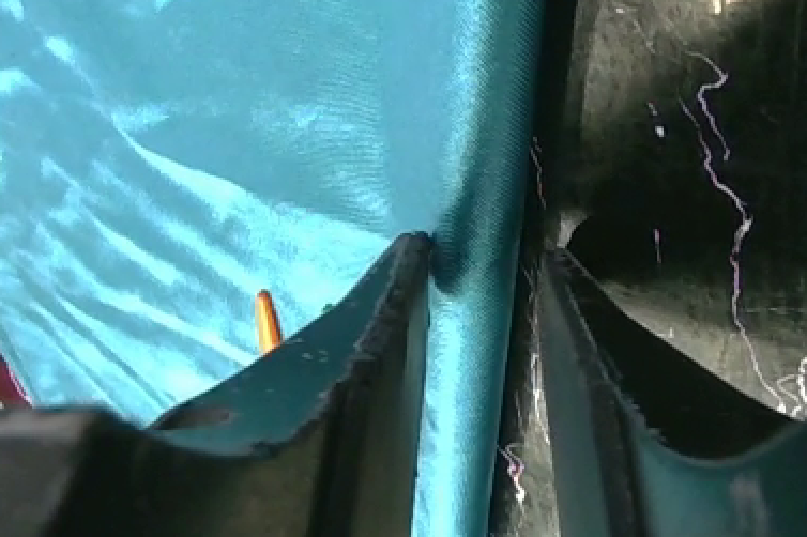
Prompt: is the gripper right of the cloth at (212, 48)
Response: yep

Prompt: what is distance of the cloth at (212, 48) to the camera
Response: The camera is separated from the cloth at (212, 48) by 18.3 cm.

